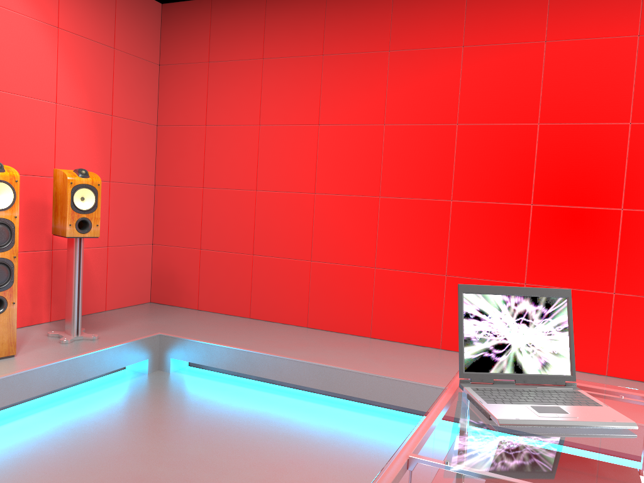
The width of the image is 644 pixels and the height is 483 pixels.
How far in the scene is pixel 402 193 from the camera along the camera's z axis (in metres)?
3.82

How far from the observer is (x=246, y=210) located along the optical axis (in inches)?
171

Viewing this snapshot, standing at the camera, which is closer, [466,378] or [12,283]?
[466,378]

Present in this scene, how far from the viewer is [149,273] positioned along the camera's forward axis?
4749mm

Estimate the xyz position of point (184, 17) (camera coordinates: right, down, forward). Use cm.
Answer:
(-111, -182, 452)

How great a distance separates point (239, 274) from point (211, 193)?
0.69m

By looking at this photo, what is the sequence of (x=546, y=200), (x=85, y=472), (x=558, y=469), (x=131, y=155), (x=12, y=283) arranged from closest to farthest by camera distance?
(x=558, y=469), (x=85, y=472), (x=12, y=283), (x=546, y=200), (x=131, y=155)

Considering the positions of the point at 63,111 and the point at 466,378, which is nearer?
the point at 466,378

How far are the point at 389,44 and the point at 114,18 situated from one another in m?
2.07

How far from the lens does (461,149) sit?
365 cm

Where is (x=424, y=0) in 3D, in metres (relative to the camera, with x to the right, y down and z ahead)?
(0.68, -1.60, 3.71)

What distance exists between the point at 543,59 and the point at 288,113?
70.1 inches

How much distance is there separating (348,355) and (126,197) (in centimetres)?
224

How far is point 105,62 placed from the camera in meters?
4.13

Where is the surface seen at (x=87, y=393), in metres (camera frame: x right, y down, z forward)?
(-1.37, 0.88, 3.25)

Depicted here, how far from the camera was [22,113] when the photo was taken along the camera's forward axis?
11.7 ft

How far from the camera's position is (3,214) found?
9.59 ft

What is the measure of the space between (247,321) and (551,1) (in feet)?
9.81

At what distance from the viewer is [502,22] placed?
3.51 m

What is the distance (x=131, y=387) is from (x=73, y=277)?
765 millimetres

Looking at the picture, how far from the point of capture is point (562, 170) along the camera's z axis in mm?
3401

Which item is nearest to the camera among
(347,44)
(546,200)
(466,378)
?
(466,378)

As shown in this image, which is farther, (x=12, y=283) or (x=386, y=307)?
(x=386, y=307)
